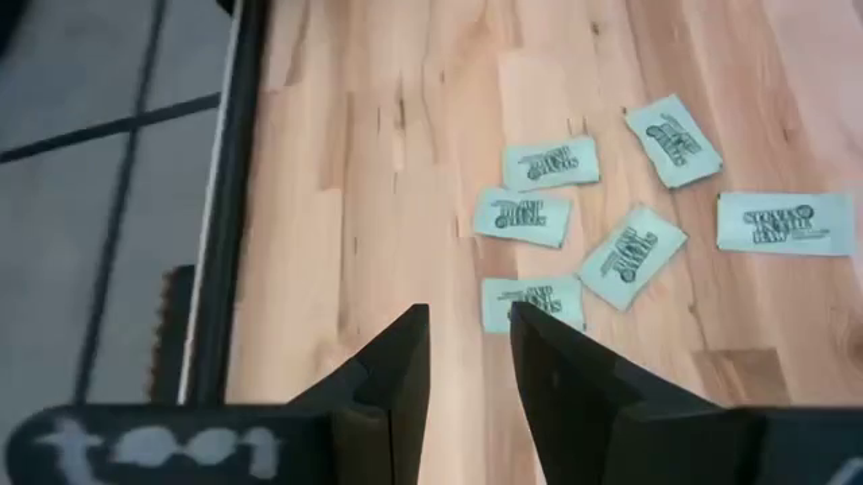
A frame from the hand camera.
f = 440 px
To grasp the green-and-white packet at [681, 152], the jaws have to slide right.
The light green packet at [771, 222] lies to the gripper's right.
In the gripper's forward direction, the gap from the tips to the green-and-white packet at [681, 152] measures 17.9cm.
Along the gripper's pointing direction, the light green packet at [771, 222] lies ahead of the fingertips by 13.8cm.
